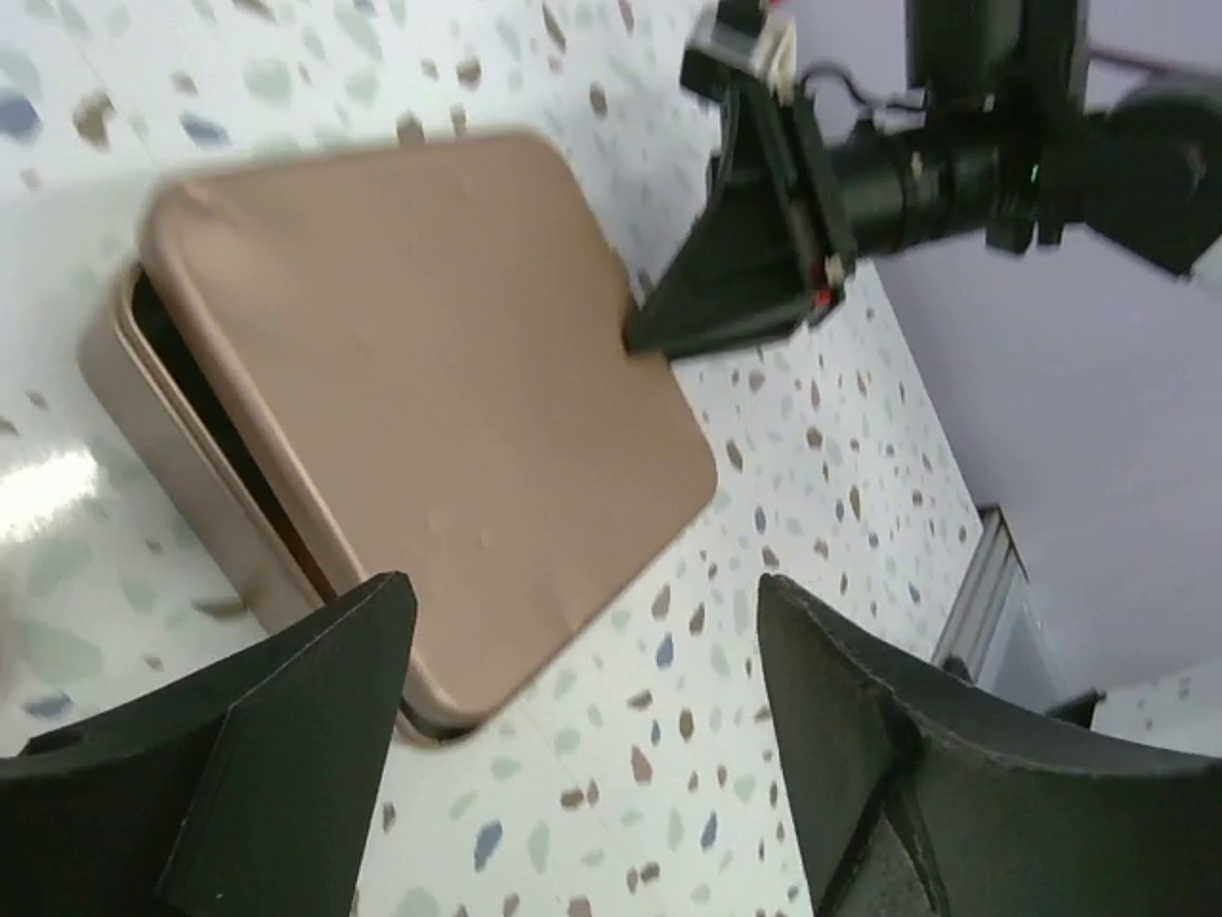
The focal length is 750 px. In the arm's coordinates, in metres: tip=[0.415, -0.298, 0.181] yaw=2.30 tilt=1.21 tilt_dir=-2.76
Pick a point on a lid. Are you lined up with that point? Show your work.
Lid: at (401, 316)
Going straight down, the gripper lands at: (282, 610)
Offset right in the image ~ 0.005 m
Offset up in the image ~ 0.094 m
Image right, in the arm's axes = (cos(yaw), sin(yaw)) = (cos(2.30), sin(2.30)) = (-0.666, 0.746)
Image up, in the arm's axes = (-sin(yaw), cos(yaw)) = (-0.746, -0.666)
Move = offset right * image right + offset up * image up = 0.005 * (-0.666, 0.746) + 0.094 * (-0.746, -0.666) = (-0.073, -0.059) m
Target = tip + move = (0.415, -0.298) + (-0.073, -0.059) = (0.342, -0.357) m
Length of the move = sqrt((-0.073)**2 + (-0.059)**2) = 0.094 m
Lined up (within 0.02 m)? 0.094 >= 0.02, so no
